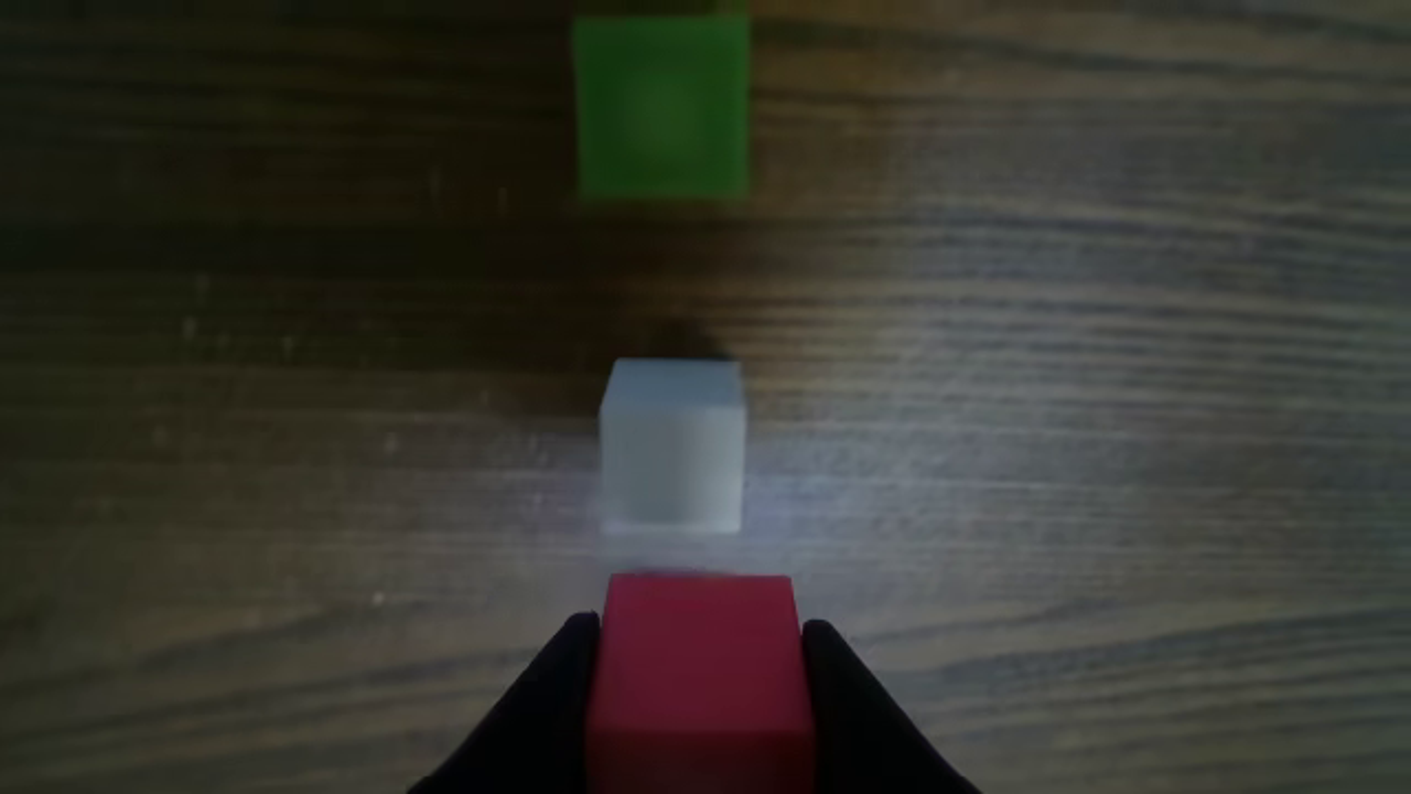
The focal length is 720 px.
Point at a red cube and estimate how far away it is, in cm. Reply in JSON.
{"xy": [699, 671], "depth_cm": 8.6}
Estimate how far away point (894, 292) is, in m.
0.147
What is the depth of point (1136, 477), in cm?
16.2
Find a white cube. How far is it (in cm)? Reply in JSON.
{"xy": [677, 444], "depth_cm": 13.5}
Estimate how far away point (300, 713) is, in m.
0.187
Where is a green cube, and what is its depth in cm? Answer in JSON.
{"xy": [658, 102], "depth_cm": 10.9}
